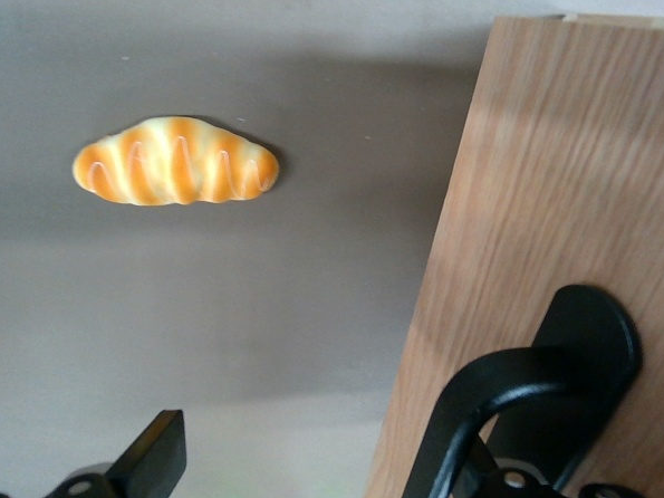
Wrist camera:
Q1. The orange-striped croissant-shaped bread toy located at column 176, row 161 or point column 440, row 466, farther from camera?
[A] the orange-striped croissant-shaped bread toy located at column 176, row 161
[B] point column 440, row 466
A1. A

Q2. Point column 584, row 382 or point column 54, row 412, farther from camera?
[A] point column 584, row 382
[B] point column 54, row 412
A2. B

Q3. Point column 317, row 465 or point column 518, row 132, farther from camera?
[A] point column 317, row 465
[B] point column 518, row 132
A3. A

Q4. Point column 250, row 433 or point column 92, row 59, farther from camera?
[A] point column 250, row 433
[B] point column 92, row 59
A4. A

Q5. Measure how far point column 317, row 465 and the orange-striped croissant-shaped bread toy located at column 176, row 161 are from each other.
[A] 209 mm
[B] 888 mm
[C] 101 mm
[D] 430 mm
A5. D

